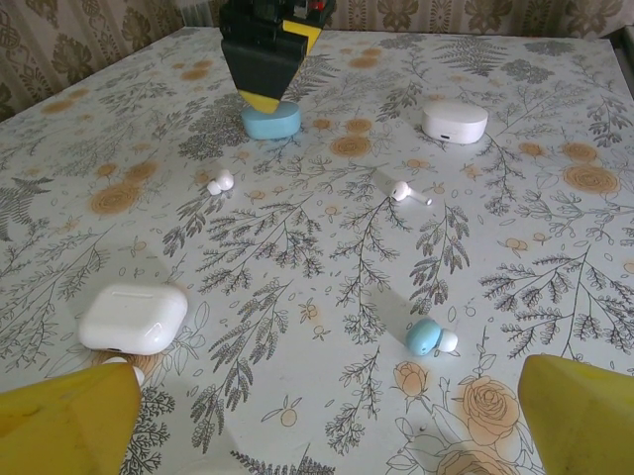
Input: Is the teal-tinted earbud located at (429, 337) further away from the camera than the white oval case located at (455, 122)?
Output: no
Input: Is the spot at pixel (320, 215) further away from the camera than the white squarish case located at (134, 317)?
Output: yes
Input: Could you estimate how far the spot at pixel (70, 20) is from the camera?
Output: 55.6 centimetres
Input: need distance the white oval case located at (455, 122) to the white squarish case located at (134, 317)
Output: 29.9 centimetres
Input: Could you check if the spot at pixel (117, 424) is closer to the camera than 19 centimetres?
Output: yes
